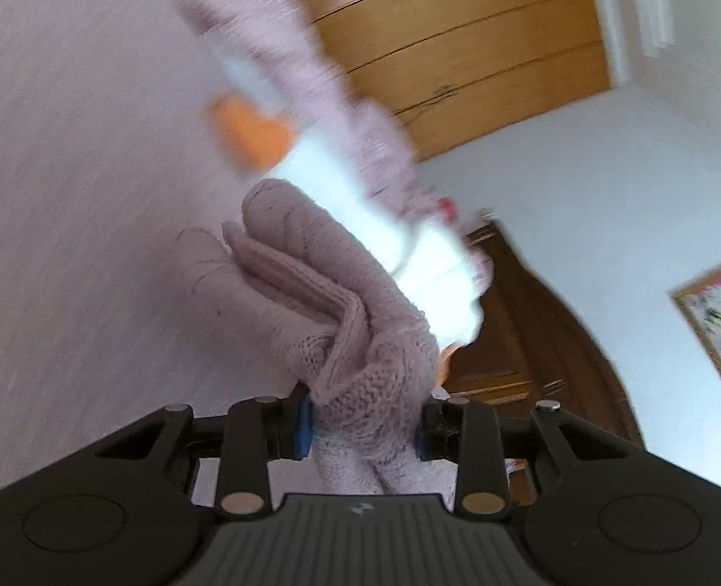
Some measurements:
Straight-line distance, the pinkish wall seen at (48, 162) to the dark door seen at (522, 326): 1.73m.
As far as I can tell, the wooden wardrobe seen at (462, 37) is 2.20m from the camera.
Comparing how far the pinkish wall seen at (48, 162) and the spot at pixel (677, 59) are from the camera, the nearer is the pinkish wall seen at (48, 162).
Looking through the camera, the dark door seen at (522, 326) is about 1.66m away.
